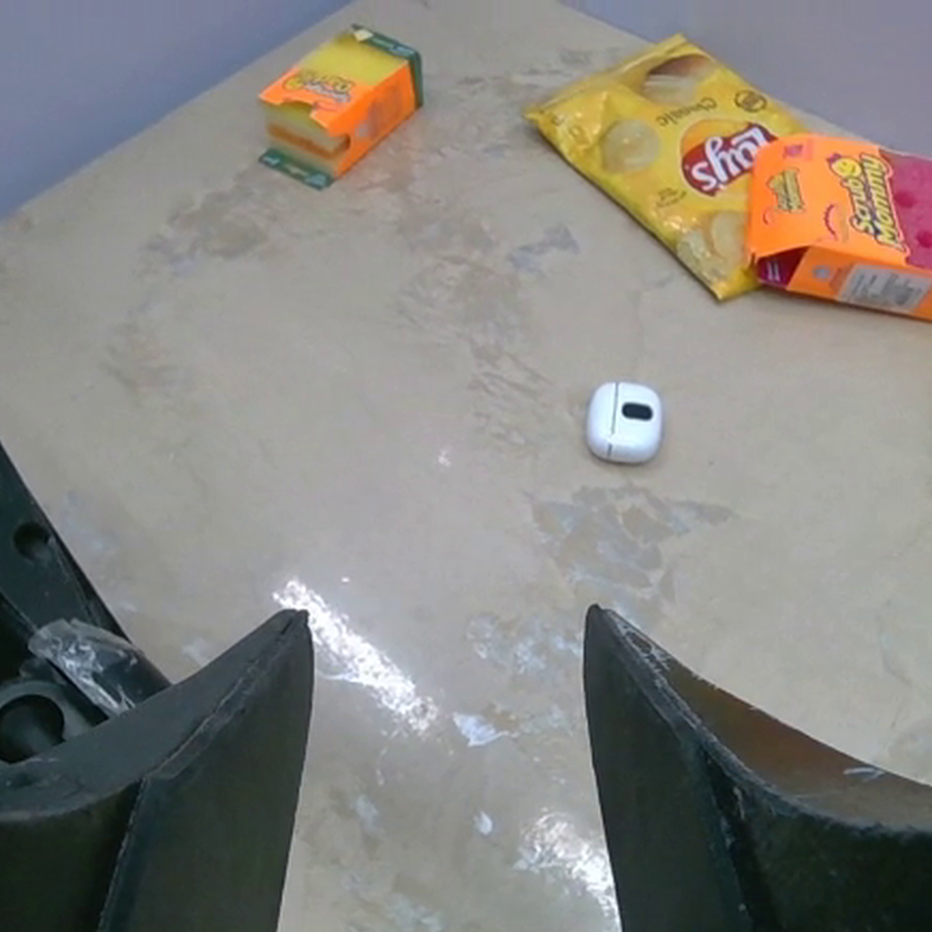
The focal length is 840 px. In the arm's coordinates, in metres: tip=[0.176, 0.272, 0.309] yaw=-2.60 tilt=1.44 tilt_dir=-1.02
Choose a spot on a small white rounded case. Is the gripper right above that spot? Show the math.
Small white rounded case: pixel (623, 411)
Where the gripper would land: (481, 897)
Error right in the image ~ 0.090 m
Error up in the image ~ 0.267 m
Image right, in the arm's axes = (cos(yaw), sin(yaw)) = (cos(-2.60), sin(-2.60)) = (-0.857, -0.516)
Image up, in the arm's axes = (-sin(yaw), cos(yaw)) = (0.516, -0.857)
Move = error right * image right + error up * image up = 0.090 * (-0.857, -0.516) + 0.267 * (0.516, -0.857) = (0.061, -0.275) m
Goal = tip + move = (0.176, 0.272) + (0.061, -0.275) = (0.237, -0.003) m
Length of the move = sqrt(0.061**2 + (-0.275)**2) = 0.282 m
Lined up (within 0.02 m)? 0.282 >= 0.02, so no
